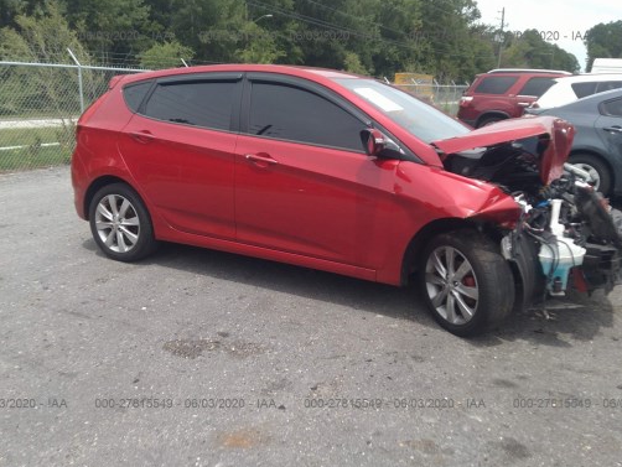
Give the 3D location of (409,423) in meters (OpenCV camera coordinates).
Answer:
(0.50, 0.97, 3.06)

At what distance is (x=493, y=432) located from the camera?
118 inches

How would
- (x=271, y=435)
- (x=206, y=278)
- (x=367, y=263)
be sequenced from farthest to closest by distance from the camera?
(x=206, y=278) → (x=367, y=263) → (x=271, y=435)

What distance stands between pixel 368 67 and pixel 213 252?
5646cm

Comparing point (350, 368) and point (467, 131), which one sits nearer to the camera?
point (350, 368)

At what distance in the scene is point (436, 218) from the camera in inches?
155

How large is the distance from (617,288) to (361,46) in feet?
189

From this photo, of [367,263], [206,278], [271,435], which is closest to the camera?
[271,435]

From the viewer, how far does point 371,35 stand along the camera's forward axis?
60331mm

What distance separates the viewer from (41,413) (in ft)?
10.0

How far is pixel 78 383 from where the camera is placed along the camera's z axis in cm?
334

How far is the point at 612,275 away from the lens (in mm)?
4084

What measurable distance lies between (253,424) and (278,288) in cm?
191

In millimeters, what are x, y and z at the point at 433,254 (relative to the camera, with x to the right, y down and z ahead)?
(832, 145, 4117)

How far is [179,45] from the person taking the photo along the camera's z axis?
35.4 metres

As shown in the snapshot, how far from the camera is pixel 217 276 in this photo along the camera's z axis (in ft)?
16.7

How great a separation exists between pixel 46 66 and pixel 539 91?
34.4ft

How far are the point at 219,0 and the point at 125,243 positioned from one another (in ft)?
129

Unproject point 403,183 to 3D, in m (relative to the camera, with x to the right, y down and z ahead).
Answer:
(0.62, -0.33, 4.06)

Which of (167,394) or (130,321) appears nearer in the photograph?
(167,394)

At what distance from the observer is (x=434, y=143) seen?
14.0 ft

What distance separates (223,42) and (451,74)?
4473cm

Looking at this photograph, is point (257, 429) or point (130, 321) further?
point (130, 321)
